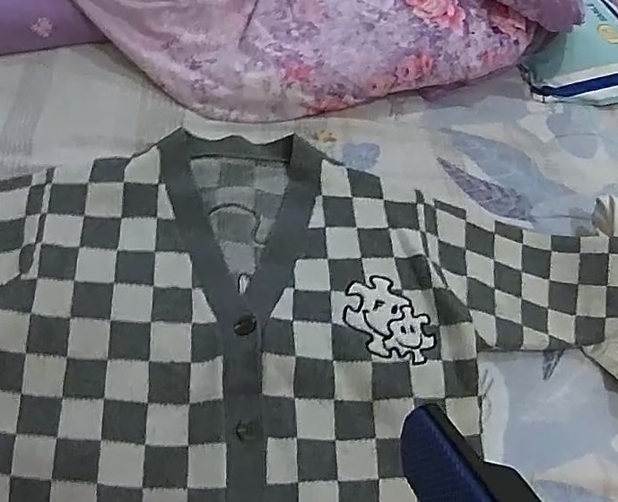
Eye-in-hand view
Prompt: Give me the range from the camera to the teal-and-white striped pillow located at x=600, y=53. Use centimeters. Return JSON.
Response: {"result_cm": 99.0}

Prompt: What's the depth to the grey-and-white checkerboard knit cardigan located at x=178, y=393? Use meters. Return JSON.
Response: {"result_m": 0.560}

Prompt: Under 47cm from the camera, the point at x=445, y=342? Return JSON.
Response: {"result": false}

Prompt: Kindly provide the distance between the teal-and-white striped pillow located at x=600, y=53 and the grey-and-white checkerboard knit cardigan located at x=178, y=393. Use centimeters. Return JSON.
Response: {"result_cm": 104.1}

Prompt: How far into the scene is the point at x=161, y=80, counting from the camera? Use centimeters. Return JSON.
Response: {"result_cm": 80.1}

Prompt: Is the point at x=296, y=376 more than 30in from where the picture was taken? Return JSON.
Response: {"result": false}

